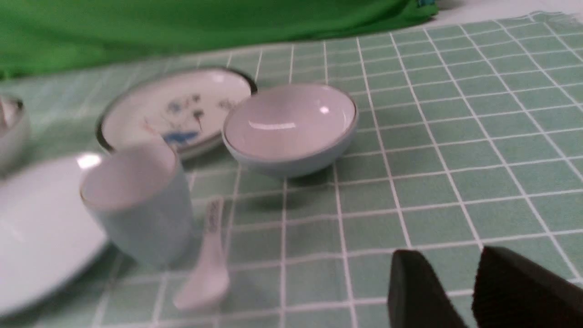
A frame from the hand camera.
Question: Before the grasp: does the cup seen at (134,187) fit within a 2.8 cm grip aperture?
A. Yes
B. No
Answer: B. No

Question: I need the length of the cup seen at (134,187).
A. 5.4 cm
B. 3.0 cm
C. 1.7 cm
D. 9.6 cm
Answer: D. 9.6 cm

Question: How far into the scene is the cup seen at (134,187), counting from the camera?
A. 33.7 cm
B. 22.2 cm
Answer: A. 33.7 cm

